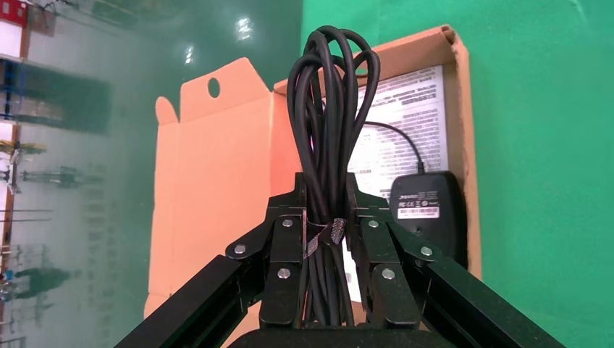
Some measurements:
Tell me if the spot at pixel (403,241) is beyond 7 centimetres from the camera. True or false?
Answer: True.
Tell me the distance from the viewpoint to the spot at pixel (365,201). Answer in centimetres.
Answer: 13.9 centimetres from the camera.
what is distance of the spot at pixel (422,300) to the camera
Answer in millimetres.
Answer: It's roughly 104 millimetres from the lens.
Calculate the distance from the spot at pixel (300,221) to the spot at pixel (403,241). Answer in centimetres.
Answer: About 3.9 centimetres apart.
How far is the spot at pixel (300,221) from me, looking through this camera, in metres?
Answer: 0.121 metres, roughly.
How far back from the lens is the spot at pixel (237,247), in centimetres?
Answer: Somewhere near 10.8 centimetres.
